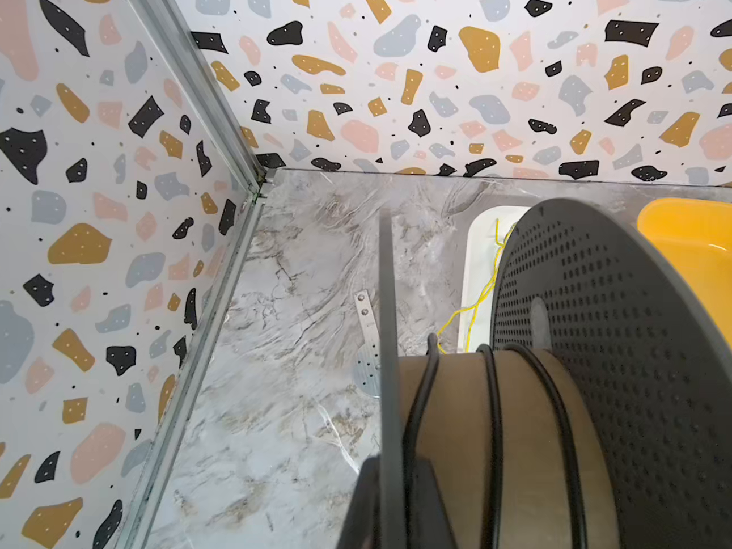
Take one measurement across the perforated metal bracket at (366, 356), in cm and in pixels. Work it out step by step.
Actual span ≈ 12.2 cm
Edges: (366, 291), (366, 393)
Apparent span = 393 − 291 = 102 px
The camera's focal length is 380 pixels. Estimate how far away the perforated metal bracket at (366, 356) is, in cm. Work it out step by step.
Distance from the camera = focal length × actual span / apparent span = 380 × 12.2 / 102 = 45.5 cm
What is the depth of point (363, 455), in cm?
41.7
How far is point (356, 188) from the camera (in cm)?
59.8
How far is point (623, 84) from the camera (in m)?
0.466
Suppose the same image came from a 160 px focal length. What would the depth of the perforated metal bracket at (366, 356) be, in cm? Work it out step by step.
Distance from the camera = focal length × actual span / apparent span = 160 × 12.2 / 102 = 19.1 cm
